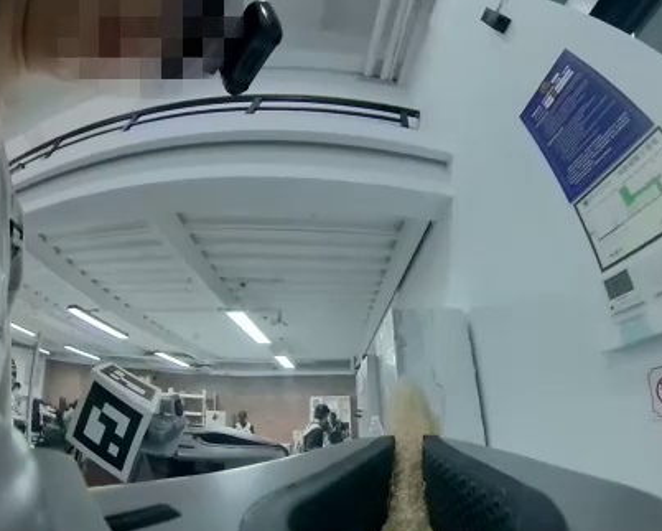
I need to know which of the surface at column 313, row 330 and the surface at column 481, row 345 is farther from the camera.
I think the surface at column 313, row 330.
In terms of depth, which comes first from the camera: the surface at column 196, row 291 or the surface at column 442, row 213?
The surface at column 442, row 213 is closer to the camera.
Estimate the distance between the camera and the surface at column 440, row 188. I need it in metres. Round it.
Roughly 1.4m from the viewpoint.
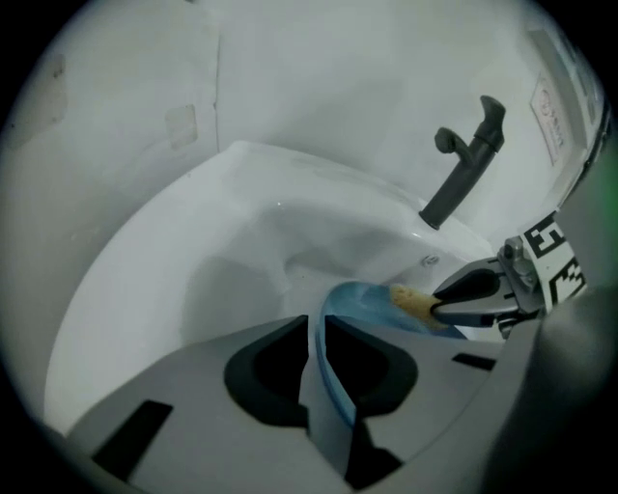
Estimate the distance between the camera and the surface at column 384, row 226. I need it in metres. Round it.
Roughly 0.2m from the viewpoint.
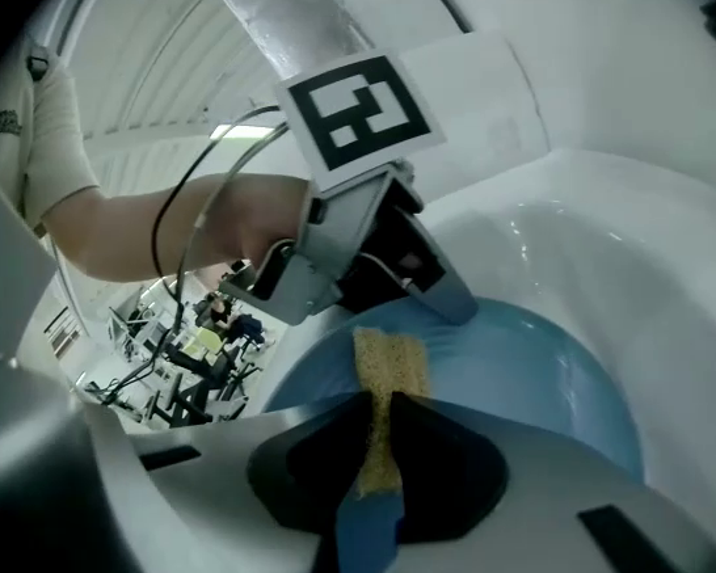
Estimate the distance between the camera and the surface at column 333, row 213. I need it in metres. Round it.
Roughly 0.1m from the viewpoint.
